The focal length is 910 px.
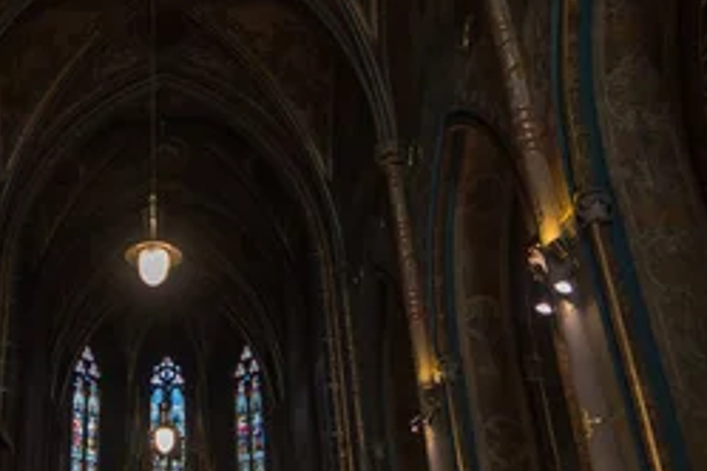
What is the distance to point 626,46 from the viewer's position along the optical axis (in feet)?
28.3

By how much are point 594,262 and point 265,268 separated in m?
18.3

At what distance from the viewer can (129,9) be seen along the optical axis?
677 inches

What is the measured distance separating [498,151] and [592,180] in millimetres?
3238

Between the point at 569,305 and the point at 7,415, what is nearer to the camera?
the point at 569,305

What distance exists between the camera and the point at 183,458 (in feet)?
85.2

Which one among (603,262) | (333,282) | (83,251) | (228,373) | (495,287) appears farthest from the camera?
(228,373)

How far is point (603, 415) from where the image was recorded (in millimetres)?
7920

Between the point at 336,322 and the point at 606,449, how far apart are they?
31.7 ft

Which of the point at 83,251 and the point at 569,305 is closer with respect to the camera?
the point at 569,305

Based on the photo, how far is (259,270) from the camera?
25891 mm

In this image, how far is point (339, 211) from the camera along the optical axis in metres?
18.0

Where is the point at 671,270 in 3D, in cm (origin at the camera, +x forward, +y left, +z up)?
(778, -246, -27)

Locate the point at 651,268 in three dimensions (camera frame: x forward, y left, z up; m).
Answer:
(7.75, -2.30, -0.25)

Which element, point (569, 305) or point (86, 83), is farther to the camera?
point (86, 83)

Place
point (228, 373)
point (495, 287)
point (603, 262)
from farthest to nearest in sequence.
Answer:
point (228, 373) → point (495, 287) → point (603, 262)

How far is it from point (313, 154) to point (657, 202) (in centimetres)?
1073

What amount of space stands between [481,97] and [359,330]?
684 cm

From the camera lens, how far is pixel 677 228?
26.2 feet

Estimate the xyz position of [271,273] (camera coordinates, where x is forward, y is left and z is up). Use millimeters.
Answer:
(25466, 2385, -1072)

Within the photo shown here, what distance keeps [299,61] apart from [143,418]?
16363 millimetres

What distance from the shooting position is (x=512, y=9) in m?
9.61

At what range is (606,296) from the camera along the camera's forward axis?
7707mm
